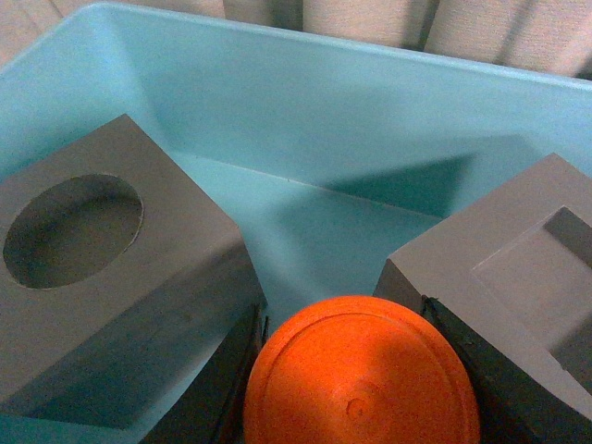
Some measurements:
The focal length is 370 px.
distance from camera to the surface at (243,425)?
About 0.07 meters
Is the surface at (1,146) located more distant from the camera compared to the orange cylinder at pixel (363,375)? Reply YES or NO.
YES
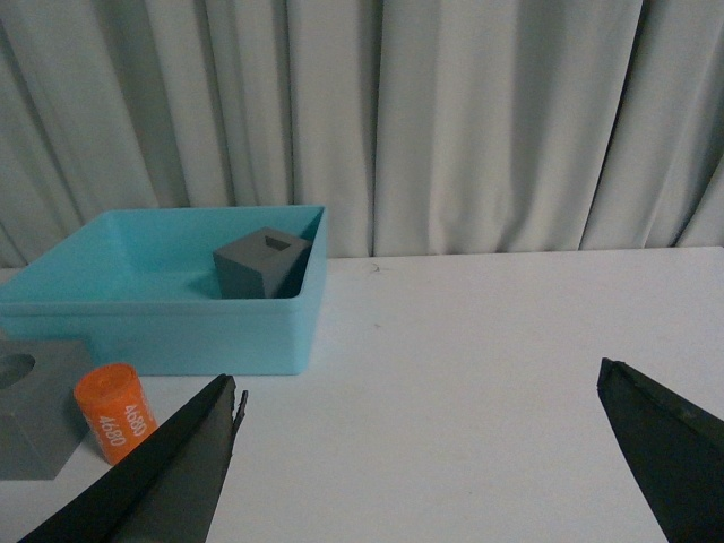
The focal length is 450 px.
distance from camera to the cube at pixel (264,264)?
About 0.52 meters
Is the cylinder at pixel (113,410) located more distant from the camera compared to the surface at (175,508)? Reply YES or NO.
YES
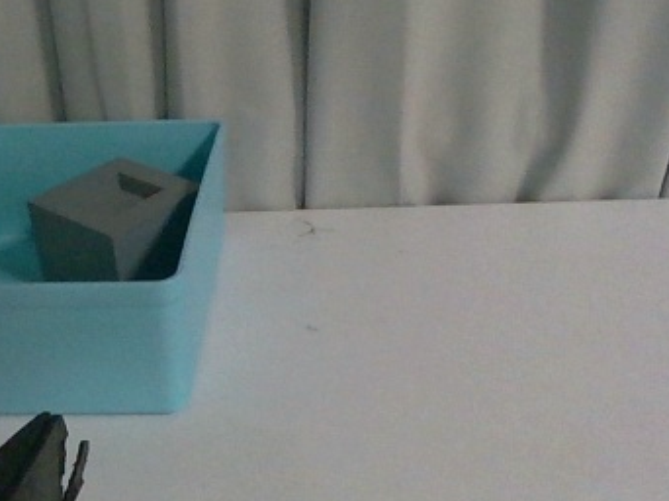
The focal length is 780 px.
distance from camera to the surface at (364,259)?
About 0.64 meters
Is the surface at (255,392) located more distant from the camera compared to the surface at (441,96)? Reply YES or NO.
NO
